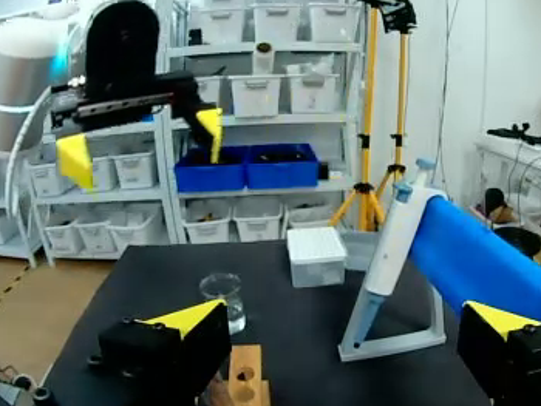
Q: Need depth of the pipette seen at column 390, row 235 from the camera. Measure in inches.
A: Approx. 11.6 inches.
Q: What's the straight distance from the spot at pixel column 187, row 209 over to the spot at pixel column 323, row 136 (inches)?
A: Approx. 44.1 inches.
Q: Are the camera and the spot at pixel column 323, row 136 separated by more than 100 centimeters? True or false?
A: True.
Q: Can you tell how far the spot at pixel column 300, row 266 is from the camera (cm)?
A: Approx. 59.4 centimeters.
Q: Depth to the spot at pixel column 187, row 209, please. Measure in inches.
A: Approx. 87.6 inches.
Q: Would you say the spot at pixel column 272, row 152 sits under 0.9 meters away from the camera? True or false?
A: False.
